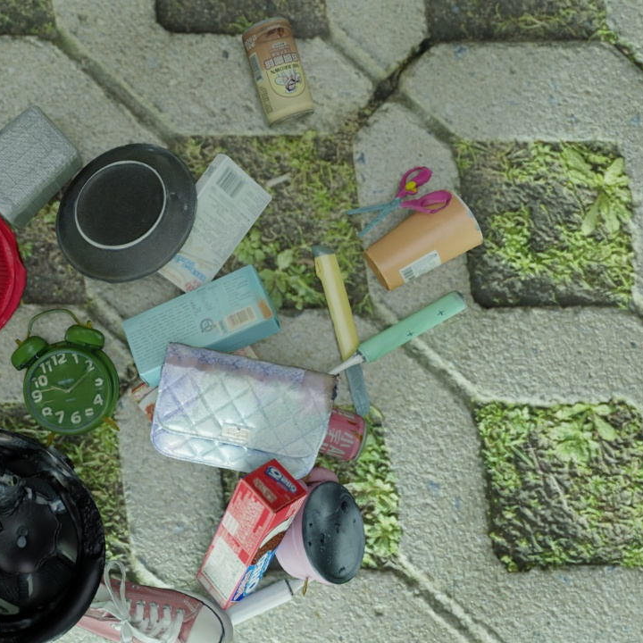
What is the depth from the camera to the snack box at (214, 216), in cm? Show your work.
Edges: (246, 173), (168, 281)
Real span parallel to the image plane ≈ 15.8 cm
Apparent span = sqrt((246 - 168)^2 + (281 - 173)^2) = 133 px
Focal length ≈ 820 px
Distance from the camera = focal length * real span / apparent span = 820 * 15.8 / 133 = 97.4 cm
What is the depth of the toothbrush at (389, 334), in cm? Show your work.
Edges: (328, 373), (464, 298)
Real span parallel to the image plane ≈ 18.8 cm
Apparent span = sqrt((464 - 328)^2 + (373 - 298)^2) = 155 px
Distance from the camera = focal length * real span / apparent span = 820 * 18.8 / 155 = 99.5 cm
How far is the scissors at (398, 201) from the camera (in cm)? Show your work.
Edges: (358, 236), (447, 190)
Real span parallel to the image plane ≈ 11.8 cm
Apparent span = sqrt((447 - 358)^2 + (236 - 190)^2) = 100 px
Distance from the camera = focal length * real span / apparent span = 820 * 11.8 / 100 = 96.8 cm
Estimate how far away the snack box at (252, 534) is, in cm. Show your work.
Edges: (284, 468), (213, 598)
Real span parallel to the image plane ≈ 16.7 cm
Apparent span = sqrt((284 - 213)^2 + (598 - 468)^2) = 148 px
Distance from the camera = focal length * real span / apparent span = 820 * 16.7 / 148 = 92.5 cm
